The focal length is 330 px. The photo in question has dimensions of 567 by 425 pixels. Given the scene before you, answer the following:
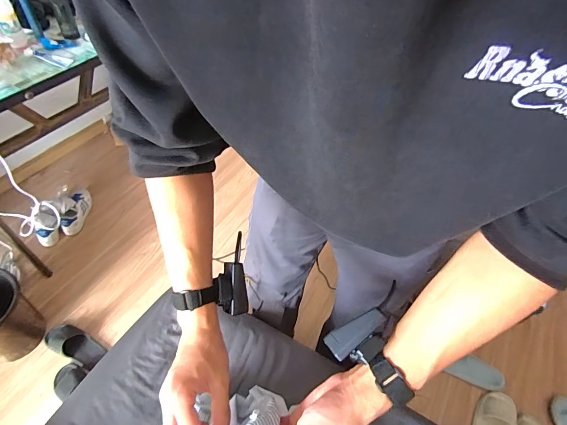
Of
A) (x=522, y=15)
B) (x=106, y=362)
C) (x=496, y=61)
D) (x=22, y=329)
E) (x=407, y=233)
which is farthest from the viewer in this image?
(x=22, y=329)

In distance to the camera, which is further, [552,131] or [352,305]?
[352,305]

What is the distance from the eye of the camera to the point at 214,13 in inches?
9.18

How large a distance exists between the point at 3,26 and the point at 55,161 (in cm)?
84.5

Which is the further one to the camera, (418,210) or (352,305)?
(352,305)

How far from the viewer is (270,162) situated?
1.204 feet

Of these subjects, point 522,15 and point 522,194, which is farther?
point 522,194

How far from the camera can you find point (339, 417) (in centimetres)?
32.3

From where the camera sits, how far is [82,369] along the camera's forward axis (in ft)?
3.653

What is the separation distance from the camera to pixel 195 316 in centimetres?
39.4

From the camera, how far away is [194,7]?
23.0 centimetres

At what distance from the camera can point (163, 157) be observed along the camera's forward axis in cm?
37.2

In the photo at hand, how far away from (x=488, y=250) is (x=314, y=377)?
2.042 feet

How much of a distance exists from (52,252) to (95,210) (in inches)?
10.69

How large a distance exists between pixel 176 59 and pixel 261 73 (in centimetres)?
6.9

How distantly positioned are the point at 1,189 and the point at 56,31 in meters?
0.858

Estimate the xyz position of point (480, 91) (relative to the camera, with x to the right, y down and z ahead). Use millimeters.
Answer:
(121, -75, 216)

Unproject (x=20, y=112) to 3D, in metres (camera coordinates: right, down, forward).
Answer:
(-1.001, -0.375, 1.203)

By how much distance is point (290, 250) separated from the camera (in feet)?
2.365

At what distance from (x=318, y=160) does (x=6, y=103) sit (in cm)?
109.1

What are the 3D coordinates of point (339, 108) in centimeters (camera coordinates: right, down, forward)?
(3.5, -6.5, 21.4)

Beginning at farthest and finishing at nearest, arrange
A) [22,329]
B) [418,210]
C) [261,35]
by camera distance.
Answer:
[22,329]
[418,210]
[261,35]

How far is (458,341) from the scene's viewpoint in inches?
12.88
